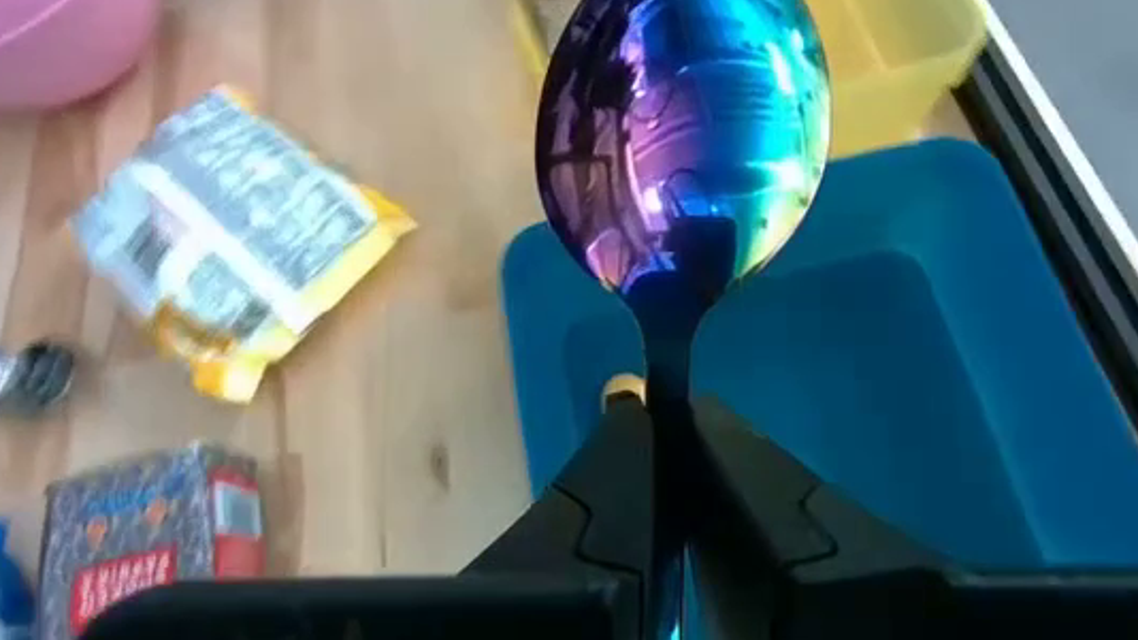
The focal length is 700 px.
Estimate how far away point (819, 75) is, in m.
0.105
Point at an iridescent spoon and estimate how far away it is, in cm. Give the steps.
Pixel: (685, 97)
Opposite edges: (538, 160), (773, 255)
Span in pixels = √((773 - 538)² + (255 - 160)²) = 253 px
True span ≈ 3.8 cm
Depth = focal length · true span / span in pixels = 700 · 3.8 / 253 = 10.5 cm
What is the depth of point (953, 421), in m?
0.281
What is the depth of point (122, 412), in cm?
32.1
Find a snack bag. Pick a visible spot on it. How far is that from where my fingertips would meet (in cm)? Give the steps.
Where the fingertips would meet: pixel (679, 436), depth ≈ 10.9 cm
Snack bag: pixel (235, 235), depth ≈ 30.4 cm
Ahead = object depth - fingertip depth = 30.4 - 10.9 = 19.5 cm
Right of the fingertips ≈ -17.5 cm
Down from the fingertips ≈ -5.4 cm
Total distance = √(ahead² + right² + down²) = √(19.5² + (-17.5)² + (-5.4)²) = 26.8 cm
